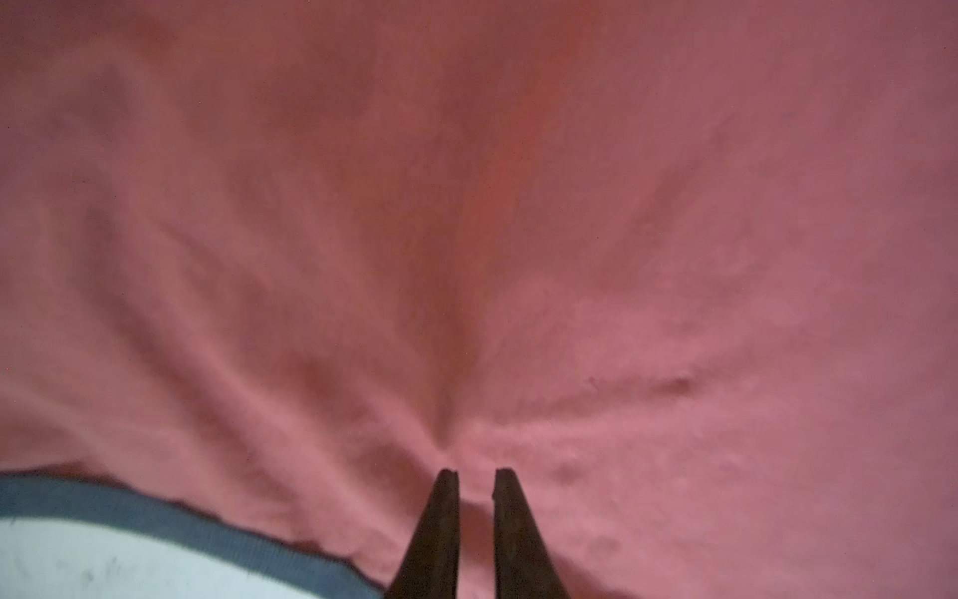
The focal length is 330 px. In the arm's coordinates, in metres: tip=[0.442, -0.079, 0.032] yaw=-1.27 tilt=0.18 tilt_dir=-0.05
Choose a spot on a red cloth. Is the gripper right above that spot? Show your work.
Red cloth: pixel (574, 242)
Where the gripper would land: (471, 441)
Offset right in the picture ≈ 0.028 m
Offset up in the picture ≈ 0.064 m
Picture right, in the arm's axes = (cos(yaw), sin(yaw)) = (cos(-1.27), sin(-1.27)) = (0.296, -0.955)
Picture up, in the arm's axes = (-sin(yaw), cos(yaw)) = (0.955, 0.296)
Move = offset right × picture right + offset up × picture up = 0.028 × (0.296, -0.955) + 0.064 × (0.955, 0.296) = (0.069, -0.008) m
Goal = tip + move = (0.442, -0.079) + (0.069, -0.008) = (0.511, -0.087) m
Distance to move = √(0.069² + (-0.008)²) = 0.069 m
Lined up (within 0.02 m)? 0.069 ≥ 0.02, so no
